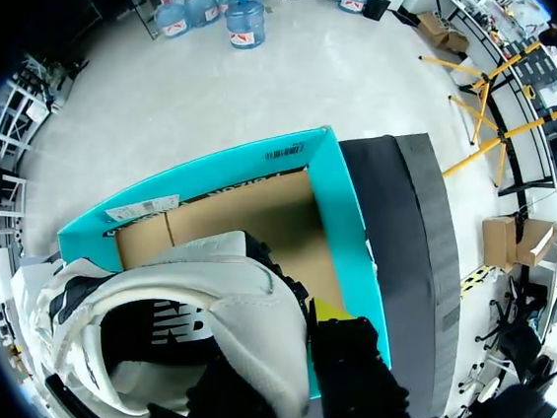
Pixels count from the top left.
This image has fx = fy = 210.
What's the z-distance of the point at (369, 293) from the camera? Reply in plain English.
It's about 192 mm away.
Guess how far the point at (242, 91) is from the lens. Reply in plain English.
1178 mm or so.
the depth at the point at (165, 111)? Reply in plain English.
Approximately 1164 mm.
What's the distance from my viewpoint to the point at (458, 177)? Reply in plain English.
The depth is 1117 mm.
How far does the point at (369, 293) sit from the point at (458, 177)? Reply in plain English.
Just about 1600 mm.
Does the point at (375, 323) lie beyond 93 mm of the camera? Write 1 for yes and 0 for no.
1
